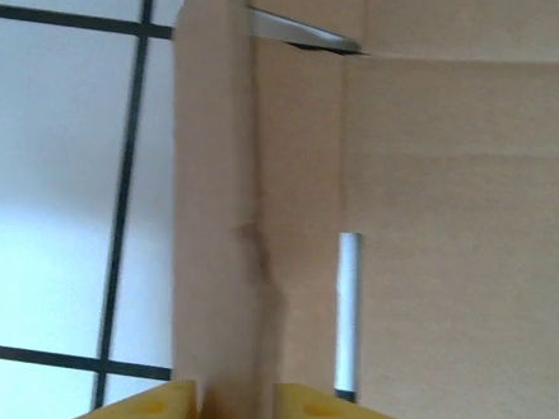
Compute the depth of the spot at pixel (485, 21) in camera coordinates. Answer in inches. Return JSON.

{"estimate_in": 6.1}

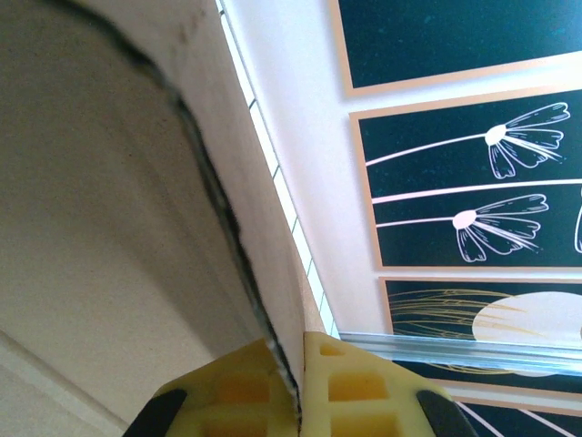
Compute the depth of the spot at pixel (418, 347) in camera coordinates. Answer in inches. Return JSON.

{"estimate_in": 32.0}

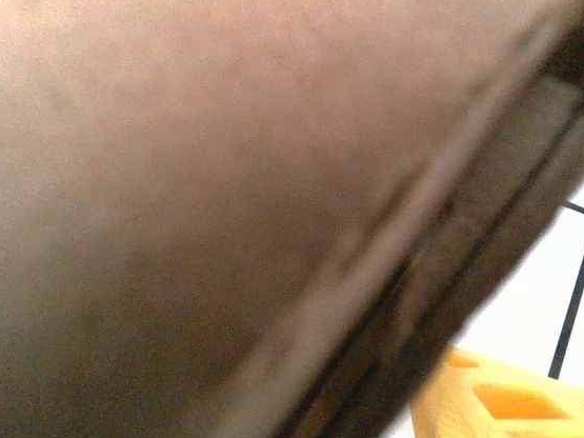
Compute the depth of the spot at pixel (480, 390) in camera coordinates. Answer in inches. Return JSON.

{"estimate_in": 2.7}

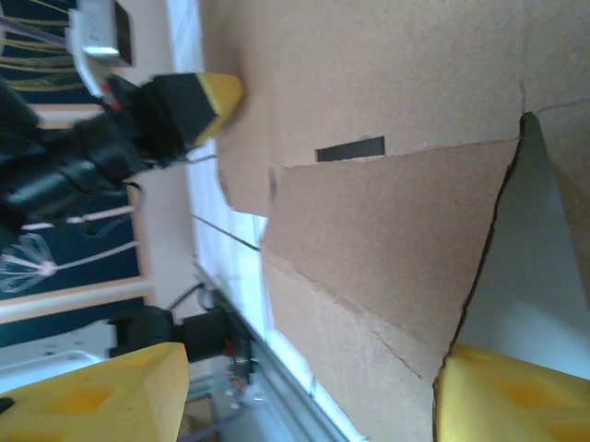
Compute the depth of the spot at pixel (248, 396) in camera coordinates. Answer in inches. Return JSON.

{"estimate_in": 19.0}

